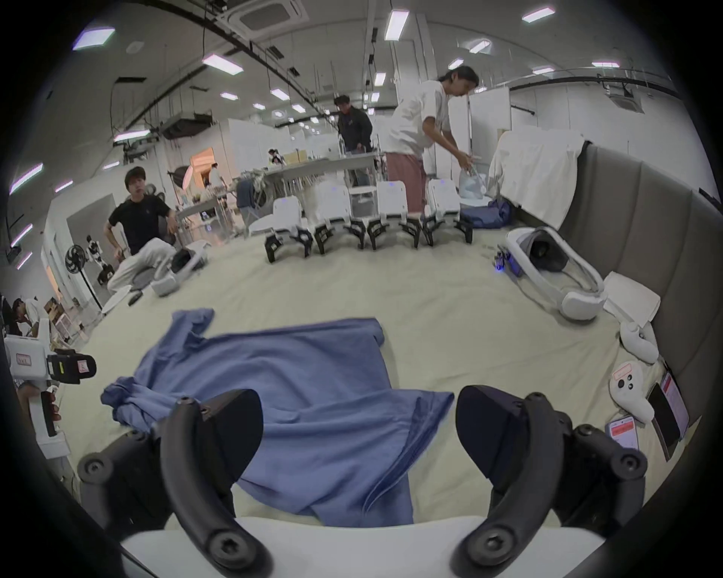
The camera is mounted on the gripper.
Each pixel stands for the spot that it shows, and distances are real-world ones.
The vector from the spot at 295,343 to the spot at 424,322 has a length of 9 inches.
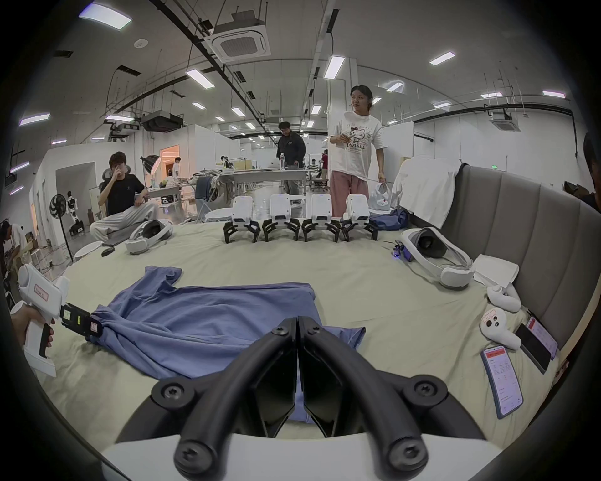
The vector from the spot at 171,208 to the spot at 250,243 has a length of 217 inches.
